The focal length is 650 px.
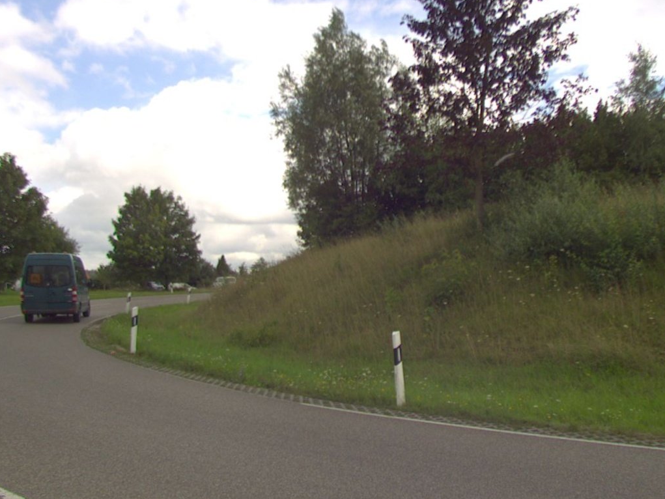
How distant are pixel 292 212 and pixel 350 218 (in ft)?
10.6

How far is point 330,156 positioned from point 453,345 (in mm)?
14368

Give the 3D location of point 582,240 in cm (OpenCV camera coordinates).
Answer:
(564, -19, 1467)

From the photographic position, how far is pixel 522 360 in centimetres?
1201

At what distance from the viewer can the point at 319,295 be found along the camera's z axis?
18.6 metres

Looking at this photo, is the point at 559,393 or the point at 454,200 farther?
the point at 454,200

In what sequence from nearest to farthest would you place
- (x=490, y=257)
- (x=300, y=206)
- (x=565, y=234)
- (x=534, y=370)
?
(x=534, y=370) < (x=565, y=234) < (x=490, y=257) < (x=300, y=206)

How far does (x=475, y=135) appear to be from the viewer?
54.1 feet

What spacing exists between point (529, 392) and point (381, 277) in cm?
767

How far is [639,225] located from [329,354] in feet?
24.3

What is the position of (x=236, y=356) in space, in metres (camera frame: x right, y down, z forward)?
(-2.26, 2.43, 15.18)

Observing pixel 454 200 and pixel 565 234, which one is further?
pixel 454 200

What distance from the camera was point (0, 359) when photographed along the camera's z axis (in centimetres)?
1380

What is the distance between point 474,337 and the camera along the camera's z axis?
1325 cm

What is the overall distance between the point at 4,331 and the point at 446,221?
49.8 feet

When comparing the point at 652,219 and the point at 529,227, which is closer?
the point at 652,219

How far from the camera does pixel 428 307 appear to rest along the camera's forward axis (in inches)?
590

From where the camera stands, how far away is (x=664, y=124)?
24265 millimetres

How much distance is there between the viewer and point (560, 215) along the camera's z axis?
1512cm

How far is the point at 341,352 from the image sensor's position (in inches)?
576

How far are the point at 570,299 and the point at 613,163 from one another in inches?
573

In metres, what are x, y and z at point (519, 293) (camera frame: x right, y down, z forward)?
(4.09, 0.94, 14.20)

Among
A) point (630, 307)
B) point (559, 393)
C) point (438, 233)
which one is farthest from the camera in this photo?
point (438, 233)
